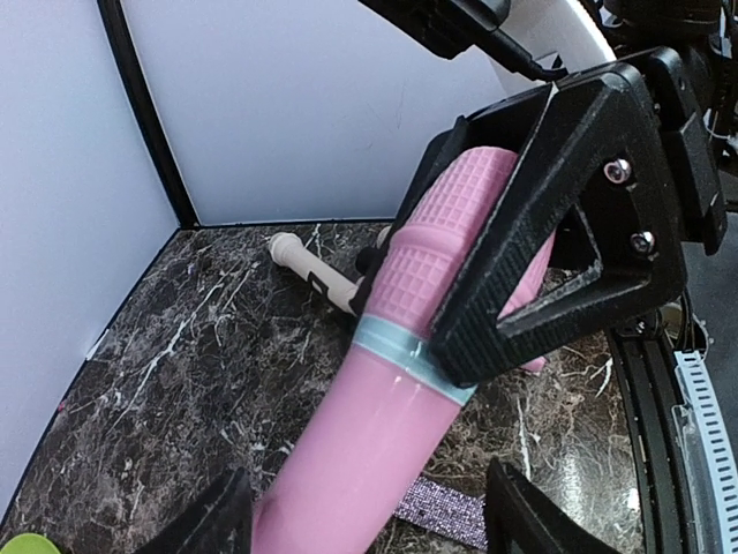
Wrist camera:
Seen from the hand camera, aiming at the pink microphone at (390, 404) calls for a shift up.
